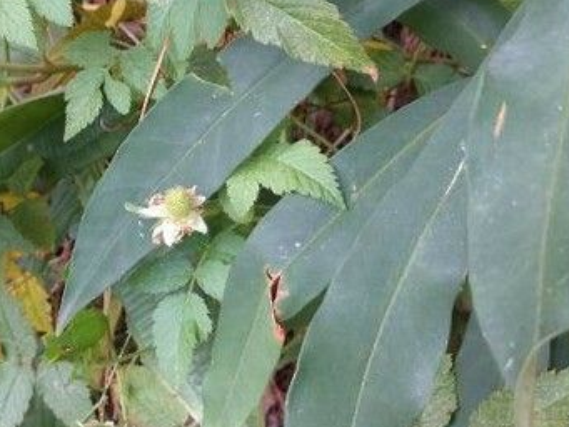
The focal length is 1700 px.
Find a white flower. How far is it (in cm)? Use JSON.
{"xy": [174, 214], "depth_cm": 43.6}
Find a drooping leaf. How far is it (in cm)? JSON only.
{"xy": [369, 382], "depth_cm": 40.4}
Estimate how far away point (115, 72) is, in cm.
46.8
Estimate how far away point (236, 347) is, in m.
0.43
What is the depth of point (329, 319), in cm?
40.9
